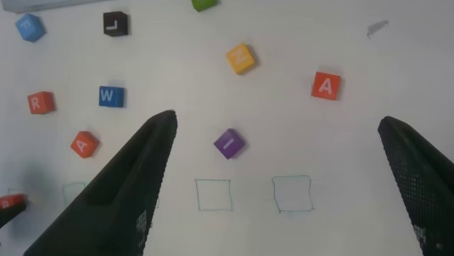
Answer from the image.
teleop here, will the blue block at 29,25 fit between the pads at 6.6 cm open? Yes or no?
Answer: yes
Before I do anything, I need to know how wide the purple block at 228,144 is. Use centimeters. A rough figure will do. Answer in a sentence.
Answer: To grasp the purple block at 228,144, the gripper must open about 3 cm.
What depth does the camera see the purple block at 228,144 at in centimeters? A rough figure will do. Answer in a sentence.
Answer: The range from the camera to the purple block at 228,144 is 36 cm.
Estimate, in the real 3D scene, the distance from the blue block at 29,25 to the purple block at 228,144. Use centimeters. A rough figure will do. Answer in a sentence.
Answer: The estimated distance from the purple block at 228,144 to the blue block at 29,25 is 36 cm.
